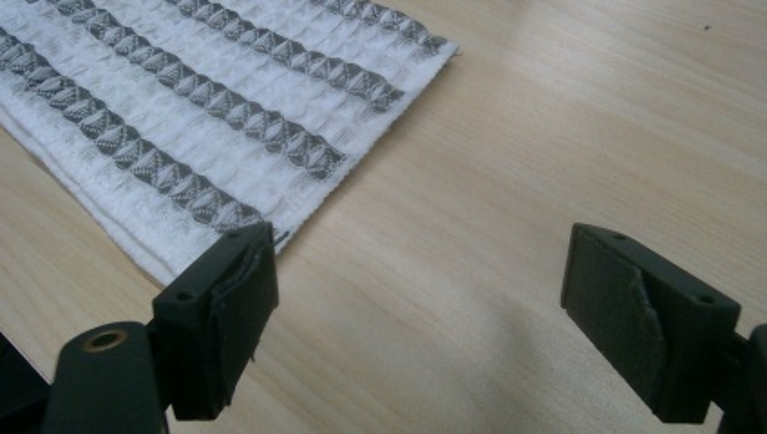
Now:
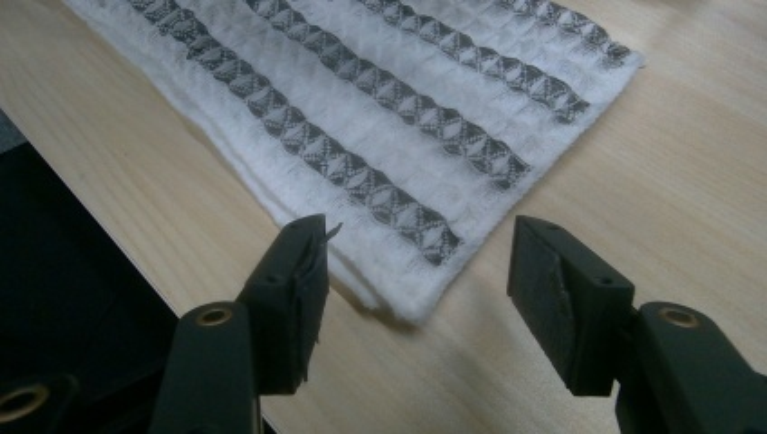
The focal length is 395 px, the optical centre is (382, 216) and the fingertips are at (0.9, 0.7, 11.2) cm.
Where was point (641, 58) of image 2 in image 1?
[455, 46]
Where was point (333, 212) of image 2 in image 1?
[157, 218]
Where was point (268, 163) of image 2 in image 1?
[99, 181]
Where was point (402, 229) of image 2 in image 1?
[220, 227]
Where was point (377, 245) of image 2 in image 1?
[192, 243]
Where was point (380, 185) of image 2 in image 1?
[205, 189]
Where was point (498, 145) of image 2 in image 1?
[317, 139]
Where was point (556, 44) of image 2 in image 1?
[377, 41]
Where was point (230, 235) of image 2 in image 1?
[64, 253]
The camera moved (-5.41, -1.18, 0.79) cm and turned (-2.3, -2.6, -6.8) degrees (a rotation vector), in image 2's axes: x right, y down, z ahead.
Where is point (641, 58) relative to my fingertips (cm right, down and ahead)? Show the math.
In image 1: (455, 46)
Lens distortion: small
With the camera's turn undone = (455, 46) rotated by (2.3, 2.6, 6.8) degrees = (496, 36)
Shift in x = 496 − 641 = -145 px
Pixels from centre = 496 − 382 = 114 px
Depth = (focal length × move right − pixels from centre × move ahead) / shift = (395 × (-5.41) − 114 × 0.79) / (-145) = (-2136.95 − 90.06) / (-145) = -2227.01 / (-145) = 15.4 cm
Right of the camera = (x − centre x) × depth / focal length = (641 − 382) × 15.4 / 395 = 10.1 cm
Down from the camera = (y − centre y) × depth / focal length = (58 − 216) × 15.4 / 395 = -6.2 cm
Offset = (right, down, depth) − fingertips = (10.1, -6.2, 15.4) − (0.9, 0.7, 11.2) = (9.2, -6.9, 4.2) cm
Between the fingers? no
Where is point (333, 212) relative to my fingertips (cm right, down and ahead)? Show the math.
In image 1: (157, 218)
Lens distortion: small
With the camera's turn undone = (157, 218) rotated by (2.3, 2.6, 6.8) degrees = (182, 177)
Shift in x = 182 − 333 = -151 px
Pixels from centre = 182 − 382 = -200 px
Depth = (focal length × move right − pixels from centre × move ahead) / shift = (395 × (-5.41) − (-200) × 0.79) / (-151) = (-2136.95 − (-158)) / (-151) = -1978.95 / (-151) = 13.1 cm
Right of the camera = (x − centre x) × depth / focal length = (333 − 382) × 13.1 / 395 = -1.6 cm
Down from the camera = (y − centre y) × depth / focal length = (212 − 216) × 13.1 / 395 = -0.1 cm
Offset = (right, down, depth) − fingertips = (-1.6, -0.1, 13.1) − (0.9, 0.7, 11.2) = (-2.5, -0.8, 1.9) cm
Between the fingers? no
